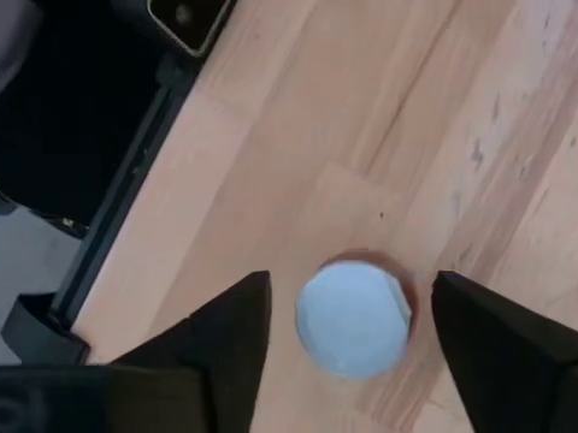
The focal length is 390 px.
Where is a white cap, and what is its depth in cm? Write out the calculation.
Pixel: (354, 313)
Endpoints: (354, 261), (354, 378)
Size in the image = 378 - 261 = 117 px
Physical size ≈ 2.7 cm
Depth = focal length * physical size / size in the image = 390 * 2.7 / 117 = 9.0 cm
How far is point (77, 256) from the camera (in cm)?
23.2
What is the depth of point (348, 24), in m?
0.205
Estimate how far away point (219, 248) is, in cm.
20.9
